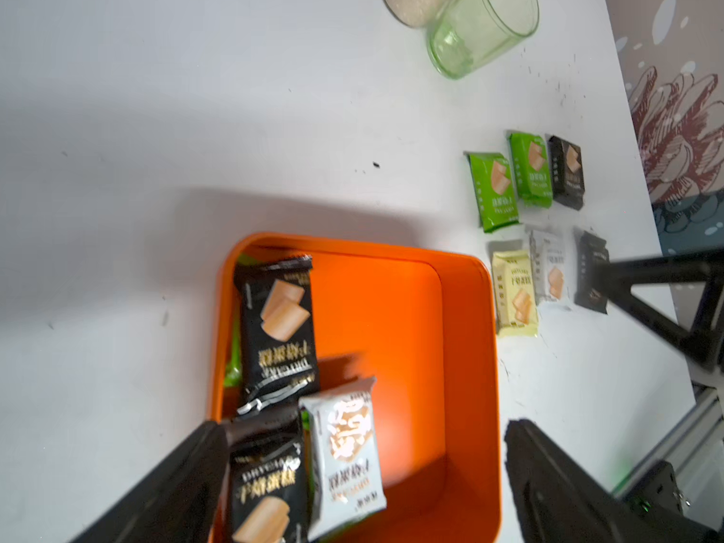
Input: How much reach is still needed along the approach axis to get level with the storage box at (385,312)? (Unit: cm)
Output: around 14.8 centimeters
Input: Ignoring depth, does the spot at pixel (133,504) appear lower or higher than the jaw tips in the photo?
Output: lower
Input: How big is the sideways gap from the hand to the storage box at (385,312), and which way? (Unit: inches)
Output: right by 0.5 inches
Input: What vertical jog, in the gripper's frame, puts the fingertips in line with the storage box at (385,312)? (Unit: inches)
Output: down by 2.8 inches
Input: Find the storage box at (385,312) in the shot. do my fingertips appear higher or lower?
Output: lower
